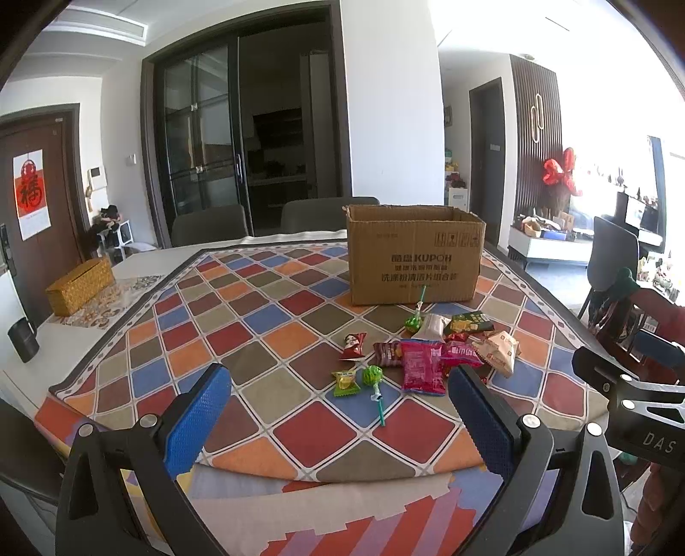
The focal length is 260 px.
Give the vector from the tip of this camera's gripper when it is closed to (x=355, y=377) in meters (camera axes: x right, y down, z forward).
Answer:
(0.019, 0.069, 0.172)

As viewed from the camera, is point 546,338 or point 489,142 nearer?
point 546,338

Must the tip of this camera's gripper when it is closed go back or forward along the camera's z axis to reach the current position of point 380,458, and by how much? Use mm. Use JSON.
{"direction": "forward", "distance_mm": 79}

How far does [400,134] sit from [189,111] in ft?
4.97

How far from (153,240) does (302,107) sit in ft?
5.06

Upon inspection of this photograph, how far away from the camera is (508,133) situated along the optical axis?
1962 mm

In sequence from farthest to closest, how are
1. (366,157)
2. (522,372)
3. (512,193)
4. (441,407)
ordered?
(512,193)
(366,157)
(522,372)
(441,407)

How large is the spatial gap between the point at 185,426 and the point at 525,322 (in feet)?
1.60

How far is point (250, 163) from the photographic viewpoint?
3352 millimetres

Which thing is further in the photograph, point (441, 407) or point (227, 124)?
point (227, 124)

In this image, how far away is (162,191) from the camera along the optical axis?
1.62 metres

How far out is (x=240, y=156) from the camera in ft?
5.00

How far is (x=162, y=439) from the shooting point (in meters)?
0.06

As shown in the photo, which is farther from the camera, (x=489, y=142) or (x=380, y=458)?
(x=489, y=142)

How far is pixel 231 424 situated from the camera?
25.1 cm

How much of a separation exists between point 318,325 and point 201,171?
178.9 centimetres

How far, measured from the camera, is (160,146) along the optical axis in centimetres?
144.9

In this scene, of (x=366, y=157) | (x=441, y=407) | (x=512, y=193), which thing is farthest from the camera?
(x=512, y=193)

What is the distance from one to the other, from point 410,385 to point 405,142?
152.3 cm

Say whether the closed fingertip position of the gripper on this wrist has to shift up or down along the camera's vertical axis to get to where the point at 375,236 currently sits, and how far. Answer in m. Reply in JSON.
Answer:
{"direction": "up", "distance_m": 0.118}

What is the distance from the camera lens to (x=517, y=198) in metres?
2.13

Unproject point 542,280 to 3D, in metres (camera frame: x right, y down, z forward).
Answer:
(1.925, -0.096, 1.957)

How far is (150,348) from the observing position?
369 mm

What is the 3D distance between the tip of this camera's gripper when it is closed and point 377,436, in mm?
160

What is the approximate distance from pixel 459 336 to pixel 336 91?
1570mm

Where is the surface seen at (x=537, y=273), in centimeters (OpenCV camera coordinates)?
(198.0, -17.0, 208.6)

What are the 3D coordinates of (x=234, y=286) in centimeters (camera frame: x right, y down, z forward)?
(-23.8, -1.0, 56.4)
